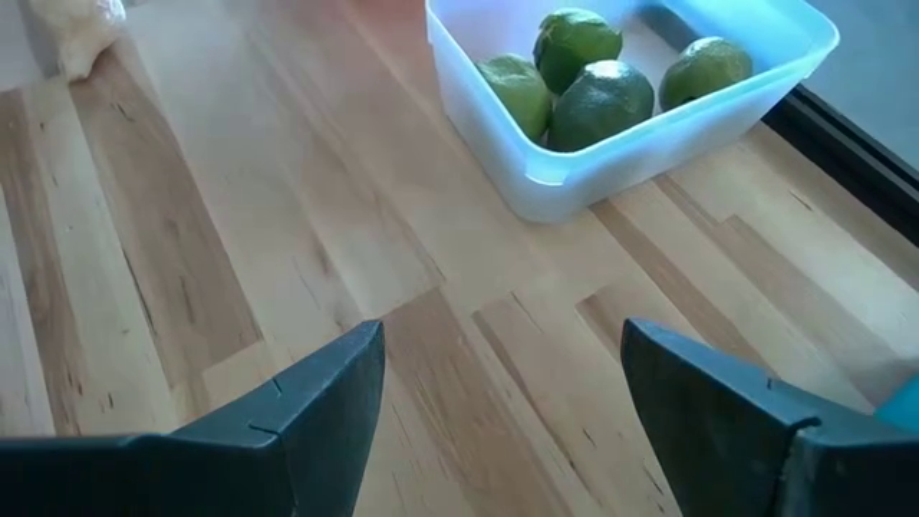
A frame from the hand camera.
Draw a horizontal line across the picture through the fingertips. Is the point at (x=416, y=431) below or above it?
below
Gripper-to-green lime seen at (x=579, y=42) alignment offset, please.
5.2 centimetres right / 7.8 centimetres up
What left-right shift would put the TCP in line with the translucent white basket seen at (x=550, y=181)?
2.5 centimetres right
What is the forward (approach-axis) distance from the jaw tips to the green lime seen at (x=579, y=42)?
approximately 19.6 centimetres
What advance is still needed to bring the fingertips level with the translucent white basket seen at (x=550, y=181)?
approximately 10.8 centimetres
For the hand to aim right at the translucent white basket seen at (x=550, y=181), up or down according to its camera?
up
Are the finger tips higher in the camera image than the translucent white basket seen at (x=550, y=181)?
no
